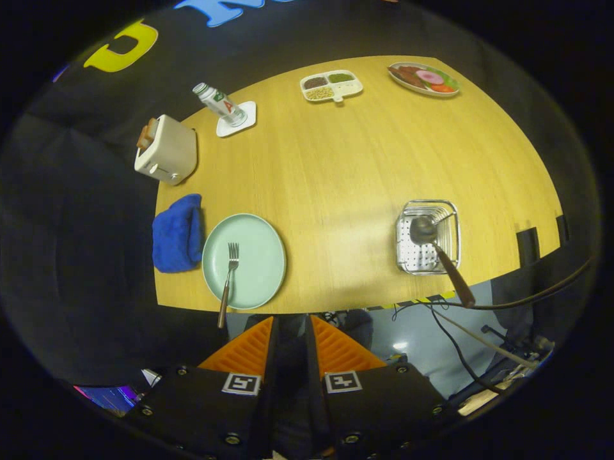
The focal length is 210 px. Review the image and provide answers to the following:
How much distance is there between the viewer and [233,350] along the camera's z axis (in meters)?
0.088

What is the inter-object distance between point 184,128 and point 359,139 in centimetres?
50.0

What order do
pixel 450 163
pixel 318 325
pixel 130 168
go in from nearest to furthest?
1. pixel 318 325
2. pixel 450 163
3. pixel 130 168

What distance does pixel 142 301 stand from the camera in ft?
1.819

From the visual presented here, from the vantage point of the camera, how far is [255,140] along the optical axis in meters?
0.469

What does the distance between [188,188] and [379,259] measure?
1.710ft

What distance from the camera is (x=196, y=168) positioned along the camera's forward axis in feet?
1.711

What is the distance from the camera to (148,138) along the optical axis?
350 mm

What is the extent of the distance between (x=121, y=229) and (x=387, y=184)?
913 mm

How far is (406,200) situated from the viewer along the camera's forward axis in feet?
1.101

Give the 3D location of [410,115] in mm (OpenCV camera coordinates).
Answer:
(238, -297, 364)

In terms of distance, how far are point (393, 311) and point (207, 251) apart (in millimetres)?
897

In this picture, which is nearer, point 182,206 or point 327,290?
point 327,290

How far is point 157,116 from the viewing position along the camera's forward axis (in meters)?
0.488

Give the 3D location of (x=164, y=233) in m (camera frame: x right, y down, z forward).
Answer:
(-0.321, 0.006, 0.397)

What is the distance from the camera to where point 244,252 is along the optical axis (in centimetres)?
39.9

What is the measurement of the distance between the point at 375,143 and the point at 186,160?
1.538 feet

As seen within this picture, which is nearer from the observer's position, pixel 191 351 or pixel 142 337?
pixel 142 337

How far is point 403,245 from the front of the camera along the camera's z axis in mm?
313

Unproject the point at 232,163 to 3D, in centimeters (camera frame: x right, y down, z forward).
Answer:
(-18.2, -19.1, 47.5)

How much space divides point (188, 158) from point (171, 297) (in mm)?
452

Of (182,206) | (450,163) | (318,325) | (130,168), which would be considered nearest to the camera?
(318,325)

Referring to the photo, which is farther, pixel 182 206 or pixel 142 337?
pixel 142 337
